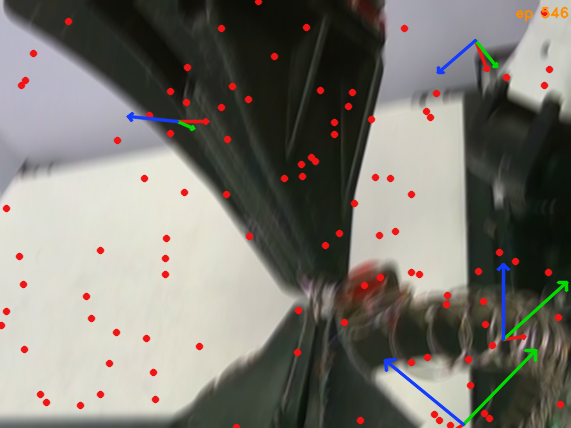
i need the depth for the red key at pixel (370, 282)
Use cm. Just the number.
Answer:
15.7
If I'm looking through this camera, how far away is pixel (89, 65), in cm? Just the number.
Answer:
18.0
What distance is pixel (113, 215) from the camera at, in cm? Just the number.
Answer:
78.5
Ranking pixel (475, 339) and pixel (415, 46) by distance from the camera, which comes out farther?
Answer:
pixel (415, 46)
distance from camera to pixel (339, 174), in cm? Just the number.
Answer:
17.4
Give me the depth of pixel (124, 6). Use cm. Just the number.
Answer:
16.9
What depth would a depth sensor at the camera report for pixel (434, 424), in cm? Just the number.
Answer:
42.5
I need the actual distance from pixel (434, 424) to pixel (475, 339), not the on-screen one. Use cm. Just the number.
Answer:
30.8
